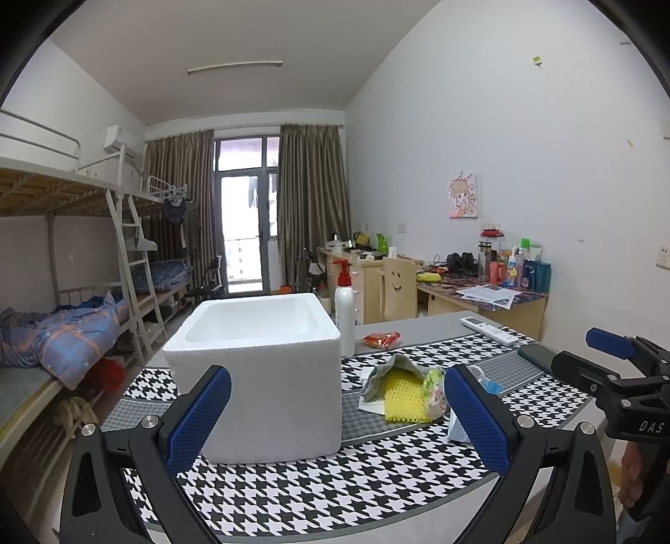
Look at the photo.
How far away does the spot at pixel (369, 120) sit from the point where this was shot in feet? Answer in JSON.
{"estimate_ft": 9.3}
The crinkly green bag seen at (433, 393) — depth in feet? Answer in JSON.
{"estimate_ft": 1.0}
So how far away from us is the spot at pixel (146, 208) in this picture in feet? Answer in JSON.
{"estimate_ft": 7.8}
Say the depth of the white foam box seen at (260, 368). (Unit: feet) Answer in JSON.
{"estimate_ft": 0.7}
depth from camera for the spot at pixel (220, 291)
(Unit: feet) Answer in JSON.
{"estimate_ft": 10.8}
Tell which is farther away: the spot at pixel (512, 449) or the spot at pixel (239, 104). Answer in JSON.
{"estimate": "spot at pixel (239, 104)"}
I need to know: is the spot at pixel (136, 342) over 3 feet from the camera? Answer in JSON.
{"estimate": true}
